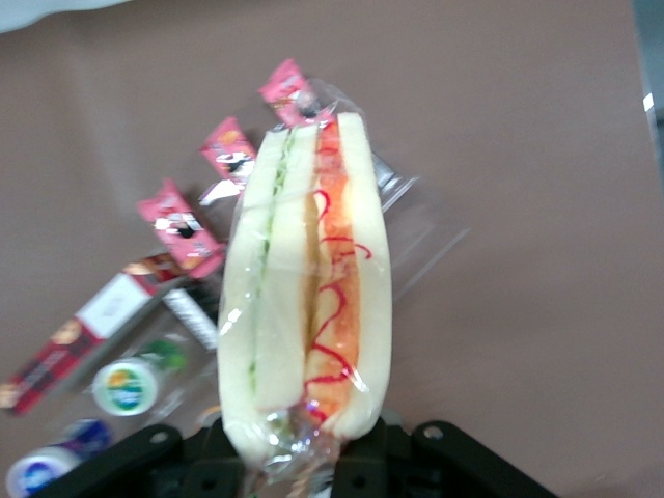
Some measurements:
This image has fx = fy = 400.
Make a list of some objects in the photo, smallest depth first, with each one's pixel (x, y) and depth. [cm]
green bottle white cap: [132, 385], 39.2 cm
blue bottle white cap: [43, 466], 40.1 cm
pink candy wrapper: [287, 90], 47.1 cm
pink candy wrapper: [227, 149], 47.8 cm
pink candy wrapper: [193, 247], 48.9 cm

